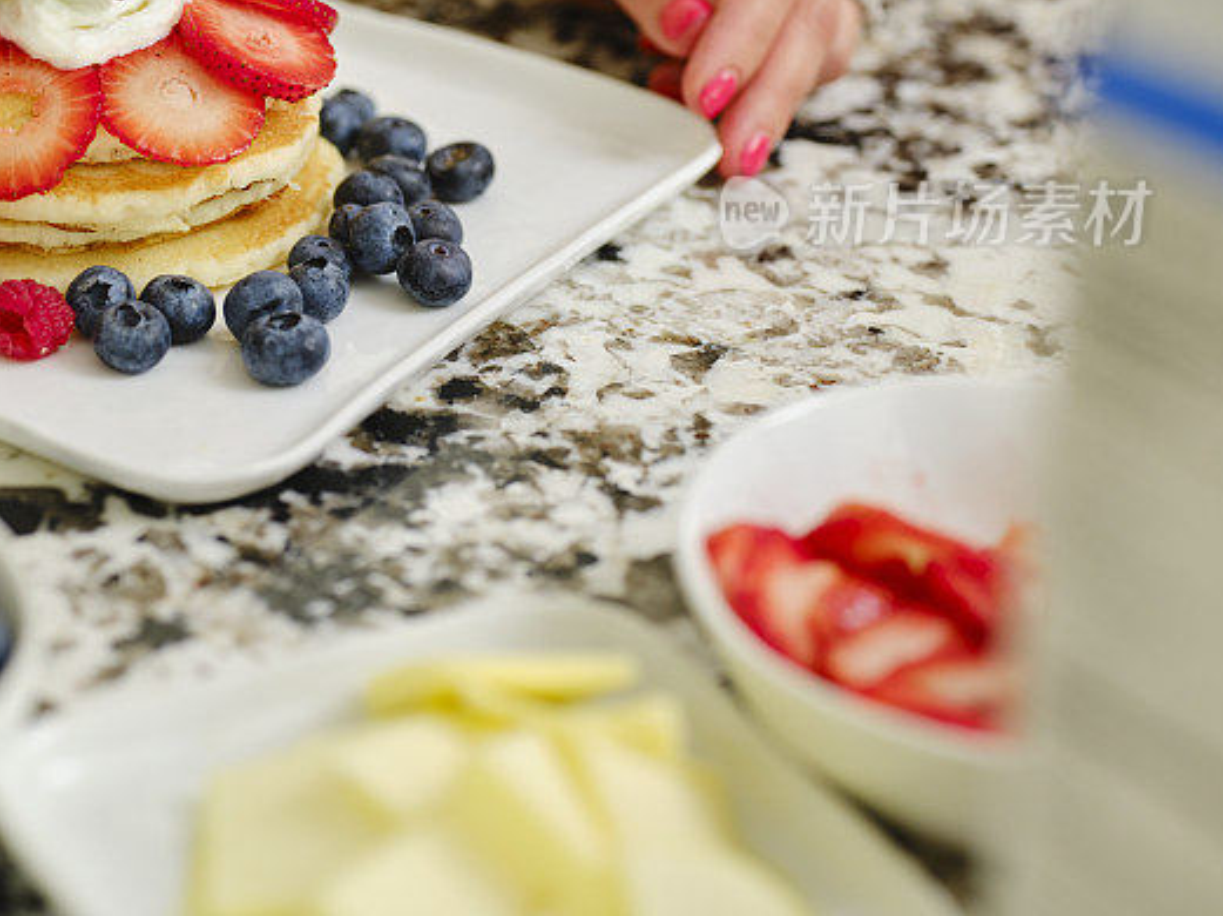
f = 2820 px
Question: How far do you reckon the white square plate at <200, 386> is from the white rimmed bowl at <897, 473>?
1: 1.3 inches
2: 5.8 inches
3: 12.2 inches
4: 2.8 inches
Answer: 2

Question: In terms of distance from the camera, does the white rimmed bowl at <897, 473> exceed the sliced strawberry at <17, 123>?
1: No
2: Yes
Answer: 1

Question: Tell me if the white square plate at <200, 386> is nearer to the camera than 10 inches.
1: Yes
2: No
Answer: 2

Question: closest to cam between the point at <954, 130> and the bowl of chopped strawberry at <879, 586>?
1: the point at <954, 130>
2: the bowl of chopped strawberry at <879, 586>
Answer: 2

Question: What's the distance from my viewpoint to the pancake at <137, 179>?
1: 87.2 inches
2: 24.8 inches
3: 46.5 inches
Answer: 2

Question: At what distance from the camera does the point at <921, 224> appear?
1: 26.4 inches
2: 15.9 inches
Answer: 1

